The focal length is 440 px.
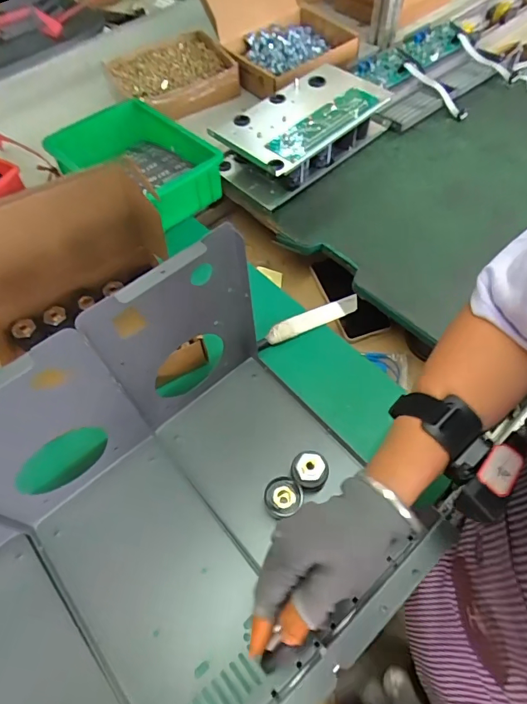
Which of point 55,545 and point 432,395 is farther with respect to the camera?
point 55,545

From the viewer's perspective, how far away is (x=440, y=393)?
0.34m

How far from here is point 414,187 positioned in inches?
27.65

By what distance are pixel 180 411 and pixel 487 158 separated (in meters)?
0.63

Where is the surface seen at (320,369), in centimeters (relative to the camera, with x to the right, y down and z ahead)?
(6.9, 2.1, 53.7)

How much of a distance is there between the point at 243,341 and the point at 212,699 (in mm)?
338

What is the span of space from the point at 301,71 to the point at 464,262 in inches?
16.32

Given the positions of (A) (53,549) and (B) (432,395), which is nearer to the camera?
(B) (432,395)

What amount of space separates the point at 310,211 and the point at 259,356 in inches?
10.56

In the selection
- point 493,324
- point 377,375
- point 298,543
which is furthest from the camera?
point 377,375

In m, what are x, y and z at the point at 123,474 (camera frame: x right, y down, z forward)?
(-0.151, 0.132, 0.479)

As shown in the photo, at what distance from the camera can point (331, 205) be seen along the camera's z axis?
0.68 meters

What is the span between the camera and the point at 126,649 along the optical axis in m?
0.40

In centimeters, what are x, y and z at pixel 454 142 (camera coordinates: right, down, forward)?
(31.6, -34.6, 73.2)

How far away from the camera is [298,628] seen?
0.919 ft

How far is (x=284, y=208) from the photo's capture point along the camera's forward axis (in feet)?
2.19

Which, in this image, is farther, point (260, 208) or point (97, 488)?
point (260, 208)

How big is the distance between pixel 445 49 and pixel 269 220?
1.885 ft

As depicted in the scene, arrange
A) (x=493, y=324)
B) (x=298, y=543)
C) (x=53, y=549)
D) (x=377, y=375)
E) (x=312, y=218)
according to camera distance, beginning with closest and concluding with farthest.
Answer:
(x=298, y=543) < (x=493, y=324) < (x=53, y=549) < (x=377, y=375) < (x=312, y=218)

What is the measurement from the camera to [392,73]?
0.81m

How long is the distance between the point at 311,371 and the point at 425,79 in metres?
0.63

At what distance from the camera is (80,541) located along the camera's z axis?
449mm

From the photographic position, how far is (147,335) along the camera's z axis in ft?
1.27
